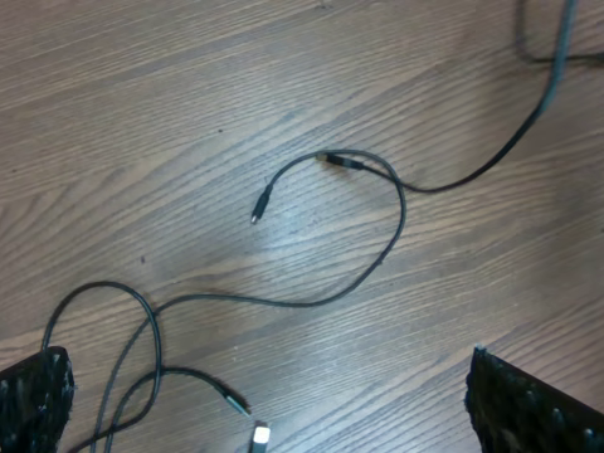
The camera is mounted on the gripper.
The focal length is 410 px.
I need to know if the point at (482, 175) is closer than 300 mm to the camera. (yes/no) no
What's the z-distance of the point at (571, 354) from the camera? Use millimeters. It's about 436 mm away.
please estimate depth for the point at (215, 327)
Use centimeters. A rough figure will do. Estimated at 39 cm.
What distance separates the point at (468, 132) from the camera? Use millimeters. Maybe 435 mm.
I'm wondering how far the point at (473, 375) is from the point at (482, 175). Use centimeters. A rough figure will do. 38 cm
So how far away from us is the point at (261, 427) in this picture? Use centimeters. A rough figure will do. That's 39 cm.
